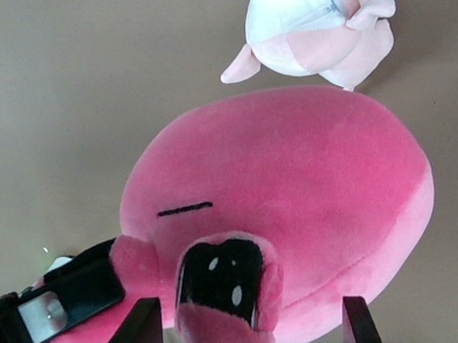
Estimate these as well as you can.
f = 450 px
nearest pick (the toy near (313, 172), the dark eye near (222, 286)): the dark eye
